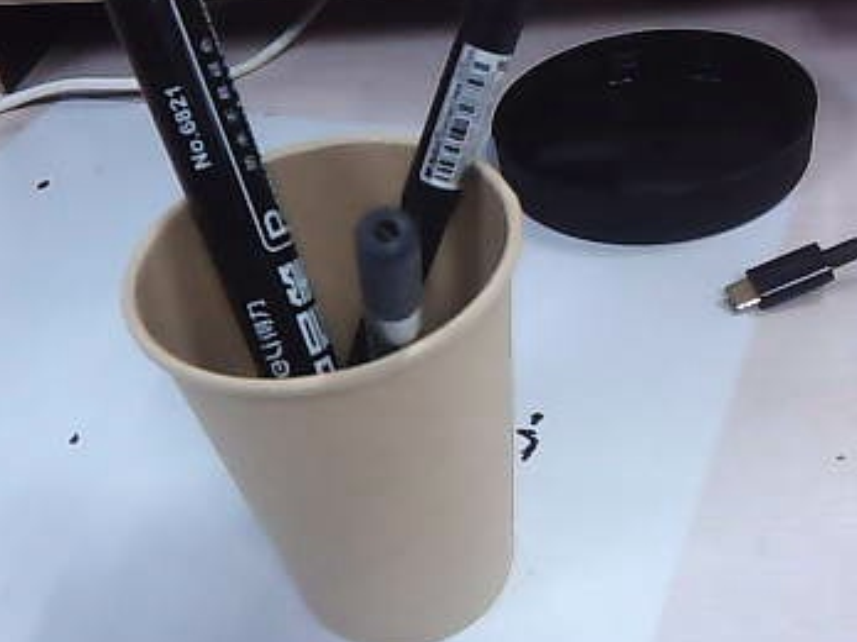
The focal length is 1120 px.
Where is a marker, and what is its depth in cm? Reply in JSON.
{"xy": [201, 119], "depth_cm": 21.3}
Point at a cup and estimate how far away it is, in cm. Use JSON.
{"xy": [346, 462], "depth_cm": 19.9}
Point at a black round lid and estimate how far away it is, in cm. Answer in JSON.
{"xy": [653, 127], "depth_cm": 37.2}
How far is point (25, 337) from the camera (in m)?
0.362
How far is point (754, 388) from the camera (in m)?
0.285
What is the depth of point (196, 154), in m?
0.214
